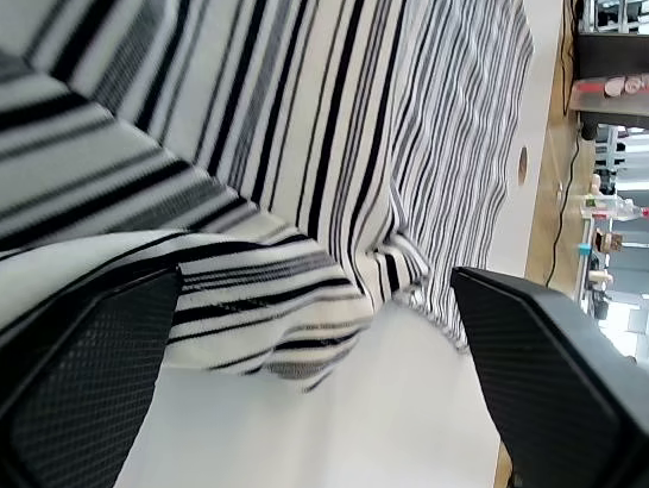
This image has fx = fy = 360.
1. Give me the range from the camera to the spot at pixel (41, 281). Use inches. Digits only.
2.9
2. Say how far the spot at pixel (41, 281) is from the bunched sleeve at (264, 306). Use inches. Digits only.
2.3
3. I need to know which of the bunched sleeve at (264, 306) and the spot at pixel (518, 130) is farther from the camera.
spot at pixel (518, 130)
4. How far away from the viewer does the spot at pixel (119, 267) sit (inches)? Digits only.
3.3
5. Estimate the real-world distance between the spot at pixel (119, 267) and the spot at pixel (377, 51). Use inches. Digits only.
5.4
